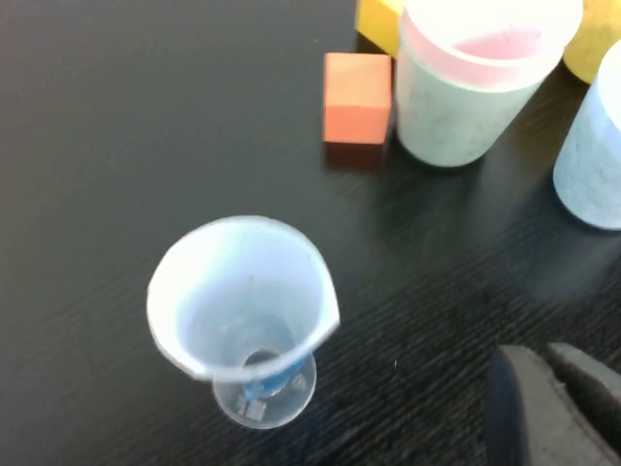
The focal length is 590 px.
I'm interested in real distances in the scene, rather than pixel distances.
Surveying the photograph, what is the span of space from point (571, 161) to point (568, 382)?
25.4 centimetres

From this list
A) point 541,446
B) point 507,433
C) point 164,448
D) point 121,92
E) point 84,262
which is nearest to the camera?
point 541,446

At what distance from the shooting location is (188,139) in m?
0.371

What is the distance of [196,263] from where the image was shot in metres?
0.197

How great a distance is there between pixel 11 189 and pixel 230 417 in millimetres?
191

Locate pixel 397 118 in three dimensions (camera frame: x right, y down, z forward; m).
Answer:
(0.051, -0.072, 0.354)

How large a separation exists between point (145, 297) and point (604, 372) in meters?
0.261

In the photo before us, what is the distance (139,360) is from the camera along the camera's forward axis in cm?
30.5

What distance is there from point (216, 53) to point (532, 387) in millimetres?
358

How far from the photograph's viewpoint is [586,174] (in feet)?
1.027

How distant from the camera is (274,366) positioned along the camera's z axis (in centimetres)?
17.4

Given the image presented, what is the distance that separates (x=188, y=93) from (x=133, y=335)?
0.165 meters

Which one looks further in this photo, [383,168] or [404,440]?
[383,168]

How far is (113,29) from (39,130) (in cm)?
9.3

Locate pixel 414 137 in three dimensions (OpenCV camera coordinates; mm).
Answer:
(59, -59, 341)

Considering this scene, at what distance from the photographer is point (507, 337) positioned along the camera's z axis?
1.027 ft

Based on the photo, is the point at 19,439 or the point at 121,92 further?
the point at 121,92

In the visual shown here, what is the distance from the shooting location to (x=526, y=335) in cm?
31.4

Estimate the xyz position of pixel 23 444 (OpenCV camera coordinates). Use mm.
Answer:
(-139, 99, 286)

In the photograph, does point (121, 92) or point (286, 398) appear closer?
point (286, 398)

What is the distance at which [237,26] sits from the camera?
16.39 inches

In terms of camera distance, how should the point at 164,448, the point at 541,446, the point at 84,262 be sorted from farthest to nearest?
1. the point at 84,262
2. the point at 164,448
3. the point at 541,446

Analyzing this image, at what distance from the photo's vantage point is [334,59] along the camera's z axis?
34.8 cm
